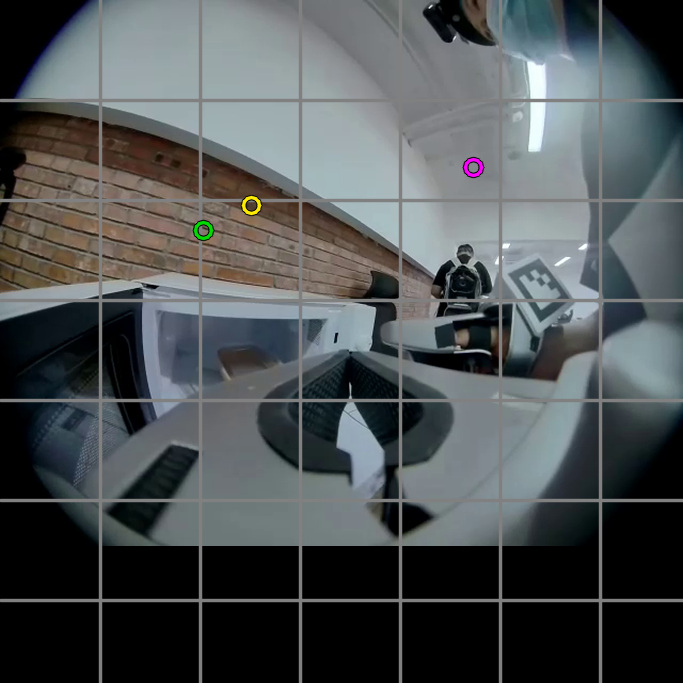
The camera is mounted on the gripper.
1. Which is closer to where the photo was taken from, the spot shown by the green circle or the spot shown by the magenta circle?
spot shown by the green circle
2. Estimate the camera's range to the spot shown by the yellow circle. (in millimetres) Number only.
592
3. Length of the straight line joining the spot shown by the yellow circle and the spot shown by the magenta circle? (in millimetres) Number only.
2980
